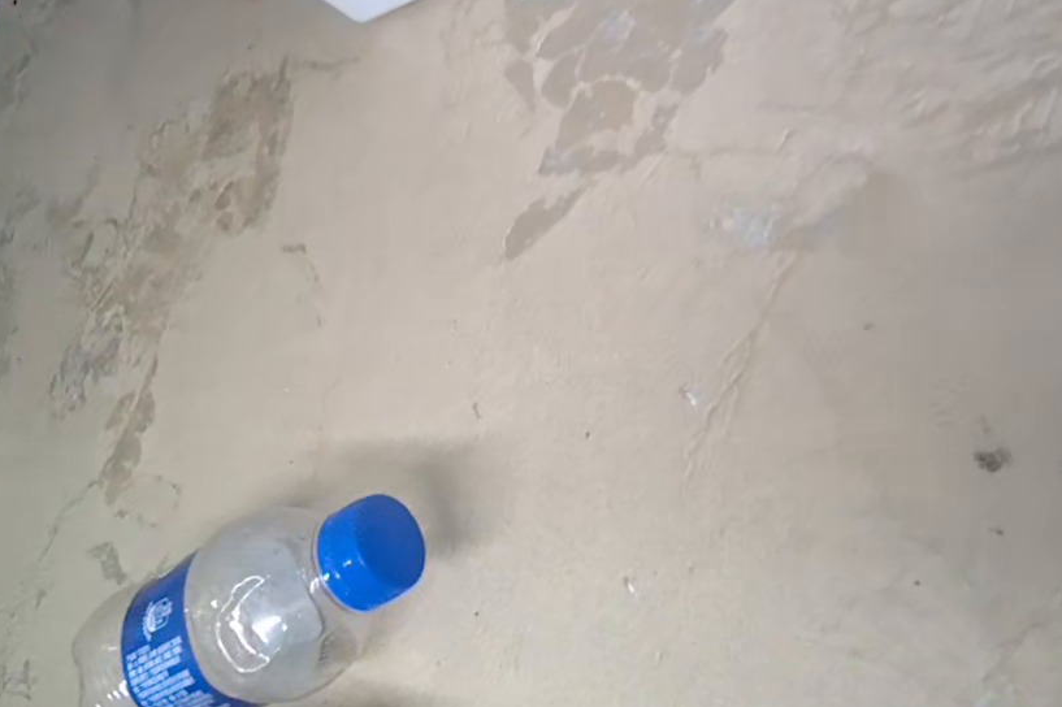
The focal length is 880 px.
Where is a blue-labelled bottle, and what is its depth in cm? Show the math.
Position in the image: (239, 630)
Endpoints: (208, 541), (288, 700)
Apparent span = √((288 − 208)² + (700 − 541)²) = 178 px
Actual span ≈ 5.4 cm
Distance from the camera = focal length × actual span / apparent span = 880 × 5.4 / 178 = 26.7 cm
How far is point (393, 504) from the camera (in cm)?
27.1
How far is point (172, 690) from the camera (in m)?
0.29
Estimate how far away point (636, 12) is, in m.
0.28
